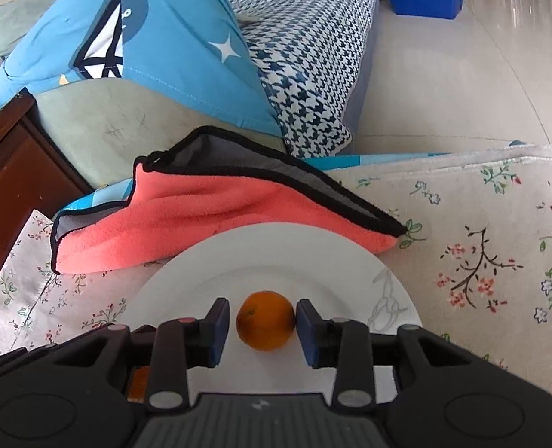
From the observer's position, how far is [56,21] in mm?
212

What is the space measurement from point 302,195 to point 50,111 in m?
0.354

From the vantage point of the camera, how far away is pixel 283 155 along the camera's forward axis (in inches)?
10.81

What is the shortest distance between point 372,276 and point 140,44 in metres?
0.253

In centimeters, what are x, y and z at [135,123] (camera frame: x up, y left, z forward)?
(10.8, 14.9, 30.8)

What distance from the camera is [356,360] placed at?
7.3 centimetres

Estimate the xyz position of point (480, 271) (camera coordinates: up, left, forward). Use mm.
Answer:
(-27, -123, 162)

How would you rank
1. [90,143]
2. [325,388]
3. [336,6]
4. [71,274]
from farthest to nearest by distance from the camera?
[336,6] > [90,143] > [71,274] > [325,388]

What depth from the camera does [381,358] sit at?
0.086 meters

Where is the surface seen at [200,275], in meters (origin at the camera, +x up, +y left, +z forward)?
(-0.036, 0.052, 0.219)

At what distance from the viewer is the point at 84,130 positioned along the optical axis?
340mm

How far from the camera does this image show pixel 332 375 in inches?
5.95

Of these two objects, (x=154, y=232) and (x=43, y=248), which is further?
(x=43, y=248)

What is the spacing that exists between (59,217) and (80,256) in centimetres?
7.6

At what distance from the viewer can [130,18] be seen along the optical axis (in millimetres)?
205

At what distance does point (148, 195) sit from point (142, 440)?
250 mm

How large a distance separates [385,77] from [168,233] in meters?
0.965

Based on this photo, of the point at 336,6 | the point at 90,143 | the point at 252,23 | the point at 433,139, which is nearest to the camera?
the point at 90,143

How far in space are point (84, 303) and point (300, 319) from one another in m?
0.238

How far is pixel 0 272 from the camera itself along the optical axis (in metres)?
0.288

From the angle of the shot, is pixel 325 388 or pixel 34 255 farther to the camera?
pixel 34 255

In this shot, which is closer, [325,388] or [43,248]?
[325,388]

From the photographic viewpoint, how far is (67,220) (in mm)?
298
